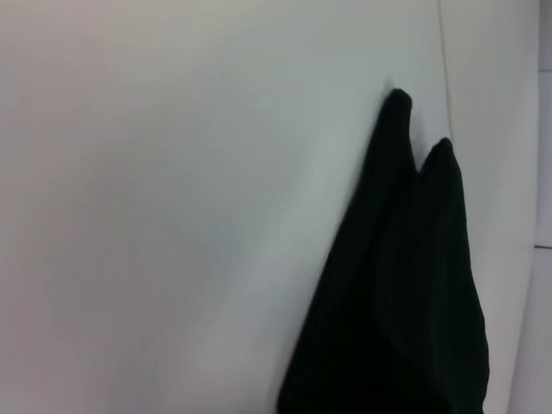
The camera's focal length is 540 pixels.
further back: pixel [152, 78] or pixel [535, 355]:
pixel [535, 355]
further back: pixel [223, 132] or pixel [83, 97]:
pixel [223, 132]
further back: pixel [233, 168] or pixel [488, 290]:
pixel [488, 290]
